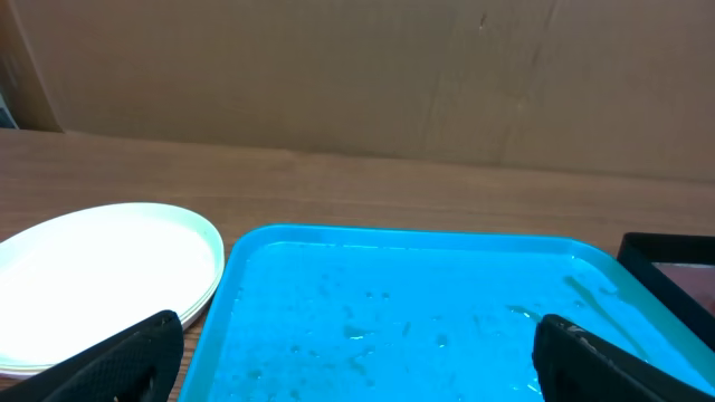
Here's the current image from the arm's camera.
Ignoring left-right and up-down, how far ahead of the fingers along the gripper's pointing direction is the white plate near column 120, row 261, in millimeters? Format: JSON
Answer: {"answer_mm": 201}
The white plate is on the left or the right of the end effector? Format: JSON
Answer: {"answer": "left"}
